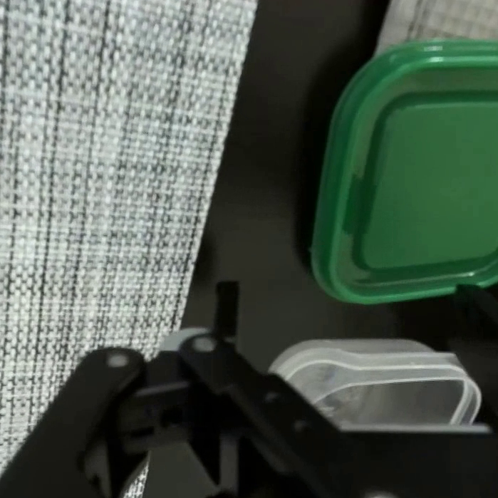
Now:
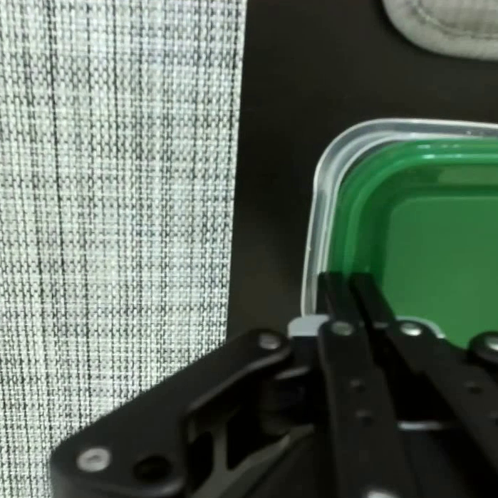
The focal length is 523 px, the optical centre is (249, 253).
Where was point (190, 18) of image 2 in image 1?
[139, 226]
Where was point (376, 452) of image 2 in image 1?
on the gripper
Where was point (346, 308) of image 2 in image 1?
on the gripper
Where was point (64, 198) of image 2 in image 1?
out of view
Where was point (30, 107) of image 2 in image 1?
out of view
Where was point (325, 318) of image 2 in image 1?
on the gripper
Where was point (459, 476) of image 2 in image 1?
on the gripper
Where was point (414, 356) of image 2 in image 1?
on the gripper
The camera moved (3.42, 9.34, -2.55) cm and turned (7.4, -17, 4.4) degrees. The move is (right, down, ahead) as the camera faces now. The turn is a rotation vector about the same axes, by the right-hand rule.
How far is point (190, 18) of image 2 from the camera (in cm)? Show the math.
Match in image 1: (139, 226)
Lens distortion: small
Without the rotation = (139, 226) rotated by (-7.4, 17, -4.4) degrees = (297, 296)
Shift in y = 296 - 18 = 278 px
Pixels from centre = 296 - 253 = 43 px
Depth = (focal length * move down - pixels from centre * move ahead) / shift = (523 * 9.34 - 43 * (-2.55)) / 278 = (4884.82 - (-109.65)) / 278 = 4994.47 / 278 = 18.0 cm
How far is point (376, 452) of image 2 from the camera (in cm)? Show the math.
Match in image 1: it moves with the camera, so can't triangulate
Depth ~ 7.8 cm
